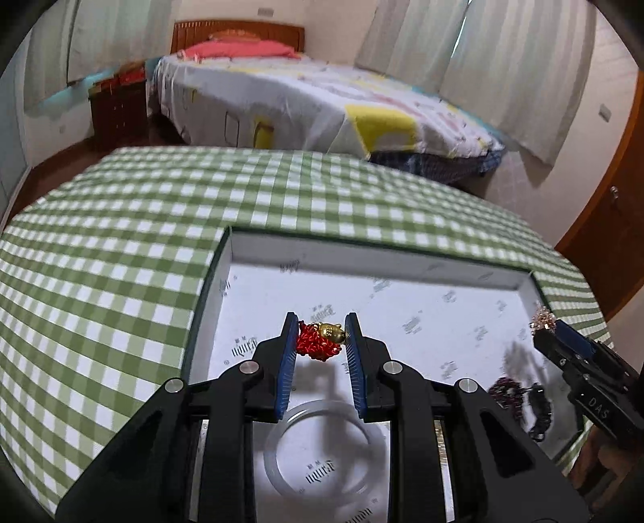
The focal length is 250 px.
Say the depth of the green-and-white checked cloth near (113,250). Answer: 16.6 cm
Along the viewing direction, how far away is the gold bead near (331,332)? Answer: 12.2 cm
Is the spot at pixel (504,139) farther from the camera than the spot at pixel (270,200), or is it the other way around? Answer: the spot at pixel (504,139)
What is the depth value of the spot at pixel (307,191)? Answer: 26.3 cm
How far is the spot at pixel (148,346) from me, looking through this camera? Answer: 12.8 cm
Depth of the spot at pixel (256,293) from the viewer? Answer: 17.3 cm
